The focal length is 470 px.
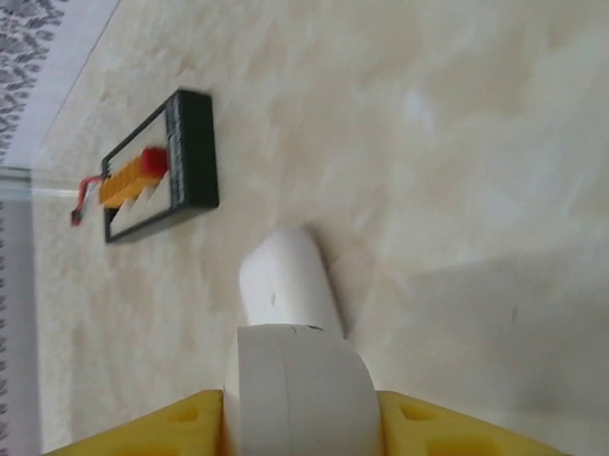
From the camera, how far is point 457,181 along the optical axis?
14.4 centimetres

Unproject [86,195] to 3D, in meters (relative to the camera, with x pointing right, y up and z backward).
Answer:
(-0.213, 0.032, -0.450)

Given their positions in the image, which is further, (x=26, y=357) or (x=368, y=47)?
(x=26, y=357)

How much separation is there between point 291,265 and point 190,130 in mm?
116

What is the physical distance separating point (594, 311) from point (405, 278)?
0.06 metres

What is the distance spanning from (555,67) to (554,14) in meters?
0.01

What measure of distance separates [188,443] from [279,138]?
0.16 metres

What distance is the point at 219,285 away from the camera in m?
0.25

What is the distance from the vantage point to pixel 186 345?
0.928ft

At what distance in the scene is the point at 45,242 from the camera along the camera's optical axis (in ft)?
1.97

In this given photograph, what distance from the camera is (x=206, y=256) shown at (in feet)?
0.87

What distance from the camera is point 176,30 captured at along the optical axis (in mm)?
300

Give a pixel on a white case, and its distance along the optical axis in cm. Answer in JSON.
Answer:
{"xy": [297, 425], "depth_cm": 7.4}

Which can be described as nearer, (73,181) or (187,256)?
(187,256)

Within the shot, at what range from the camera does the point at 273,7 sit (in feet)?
0.72

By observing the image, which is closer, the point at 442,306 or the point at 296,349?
the point at 296,349

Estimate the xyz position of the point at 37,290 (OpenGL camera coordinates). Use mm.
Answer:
(-376, -87, -639)

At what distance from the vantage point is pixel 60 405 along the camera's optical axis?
52.8 cm
